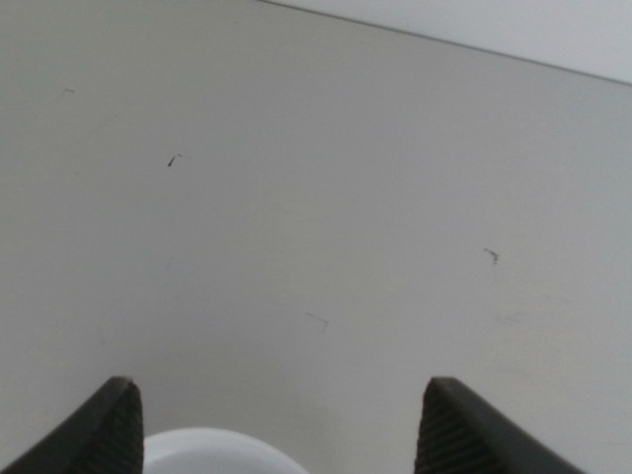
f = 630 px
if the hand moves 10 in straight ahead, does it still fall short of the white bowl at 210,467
no

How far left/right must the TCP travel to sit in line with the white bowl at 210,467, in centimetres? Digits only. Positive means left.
2.8

